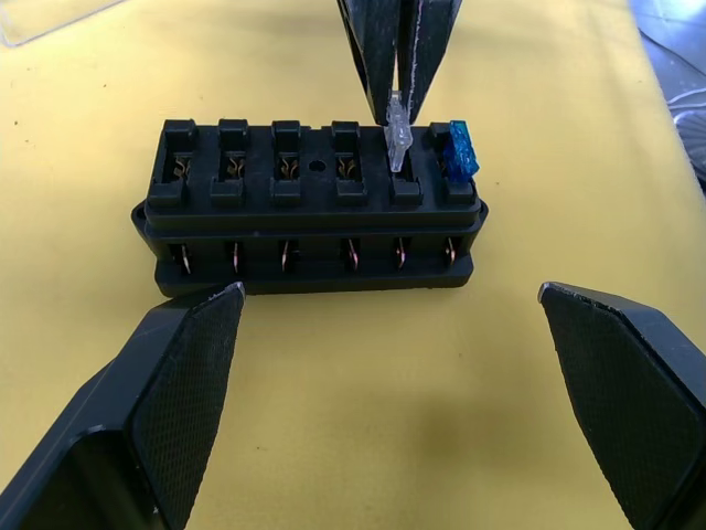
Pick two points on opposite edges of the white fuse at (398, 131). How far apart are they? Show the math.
Physical size ≈ 1.9 cm
Edges: (392, 92), (403, 163)
Size in the image = √((403 − 392)² + (163 − 92)²) = 72 px
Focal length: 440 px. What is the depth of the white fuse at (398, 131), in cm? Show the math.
Depth = focal length × physical size ÷ size in the image = 440 × 1.9 ÷ 72 = 11.6 cm
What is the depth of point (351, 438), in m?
0.112
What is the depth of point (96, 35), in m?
0.198
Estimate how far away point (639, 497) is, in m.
0.068
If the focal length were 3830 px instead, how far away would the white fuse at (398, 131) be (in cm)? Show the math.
Depth = focal length × physical size ÷ size in the image = 3830 × 1.9 ÷ 72 = 101.1 cm
